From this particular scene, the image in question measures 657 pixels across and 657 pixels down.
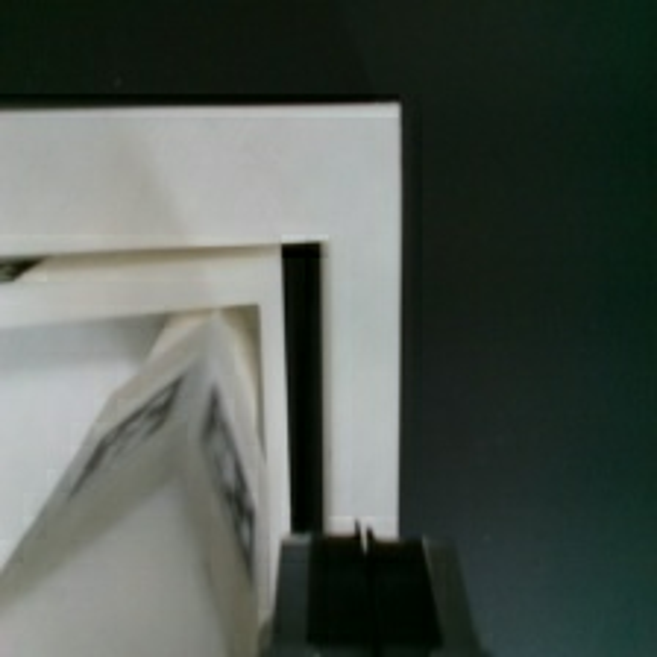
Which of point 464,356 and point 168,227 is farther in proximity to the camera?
point 464,356

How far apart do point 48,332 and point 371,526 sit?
0.11m

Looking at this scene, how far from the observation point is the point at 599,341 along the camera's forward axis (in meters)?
0.17

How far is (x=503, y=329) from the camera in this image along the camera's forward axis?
0.17 m

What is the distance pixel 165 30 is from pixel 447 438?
0.12 metres

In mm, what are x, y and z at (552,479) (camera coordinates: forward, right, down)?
(180, 85, 34)

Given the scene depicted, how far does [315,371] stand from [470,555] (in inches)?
3.24

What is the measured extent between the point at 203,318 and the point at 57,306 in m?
0.04

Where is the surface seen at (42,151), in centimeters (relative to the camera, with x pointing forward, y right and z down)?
(11.5, -7.2, -2.4)

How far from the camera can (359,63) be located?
149mm

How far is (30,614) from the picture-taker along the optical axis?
0.202ft

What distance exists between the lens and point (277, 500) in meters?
0.12

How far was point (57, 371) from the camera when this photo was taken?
149mm

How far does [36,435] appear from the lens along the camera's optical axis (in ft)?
0.49

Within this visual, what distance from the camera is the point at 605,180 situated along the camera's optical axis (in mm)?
165

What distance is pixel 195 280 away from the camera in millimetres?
125

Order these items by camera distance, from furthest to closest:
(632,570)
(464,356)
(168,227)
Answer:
1. (632,570)
2. (464,356)
3. (168,227)

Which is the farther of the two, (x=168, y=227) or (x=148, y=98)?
(x=148, y=98)

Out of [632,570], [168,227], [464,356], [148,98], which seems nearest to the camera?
[168,227]

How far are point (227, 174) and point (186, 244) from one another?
0.050 ft

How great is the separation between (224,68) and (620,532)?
18.1 centimetres

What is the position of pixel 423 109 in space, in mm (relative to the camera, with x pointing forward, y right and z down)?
(154, 30, -40)

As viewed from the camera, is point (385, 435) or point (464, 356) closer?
point (385, 435)
